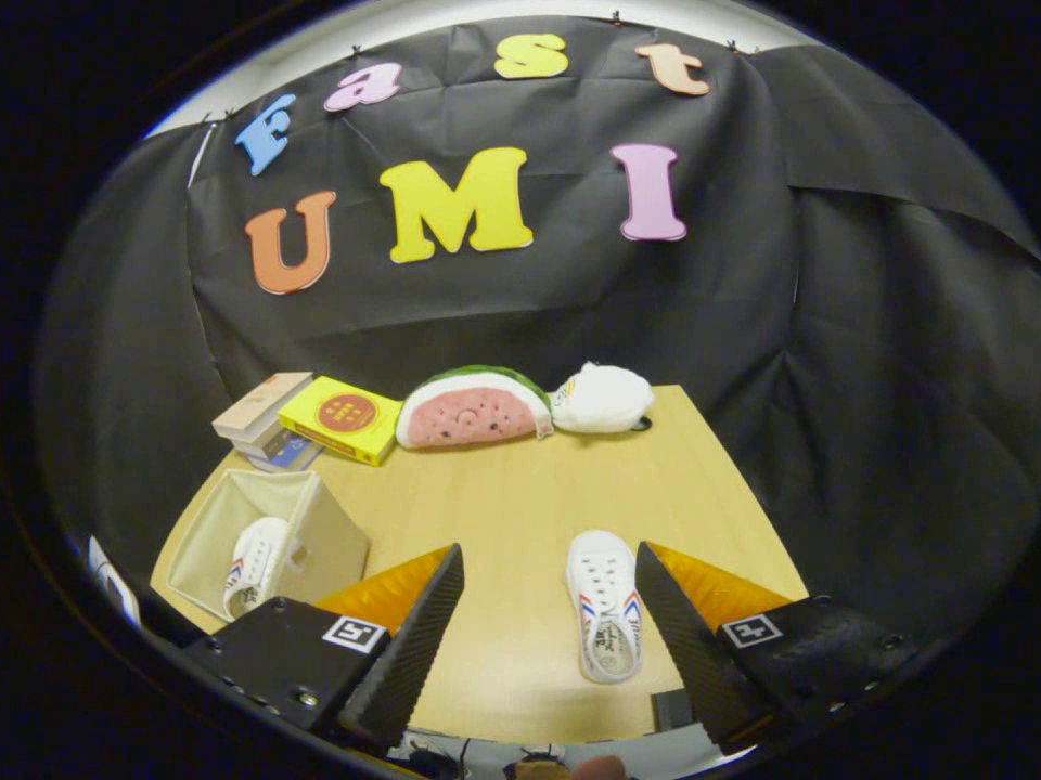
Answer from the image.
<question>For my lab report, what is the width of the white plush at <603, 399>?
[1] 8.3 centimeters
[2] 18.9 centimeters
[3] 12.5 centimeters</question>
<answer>2</answer>
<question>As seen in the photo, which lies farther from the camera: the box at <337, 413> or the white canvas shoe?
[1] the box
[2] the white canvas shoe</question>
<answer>1</answer>
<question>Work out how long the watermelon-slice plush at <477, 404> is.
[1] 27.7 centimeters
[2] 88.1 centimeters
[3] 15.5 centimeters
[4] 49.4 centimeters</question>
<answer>1</answer>
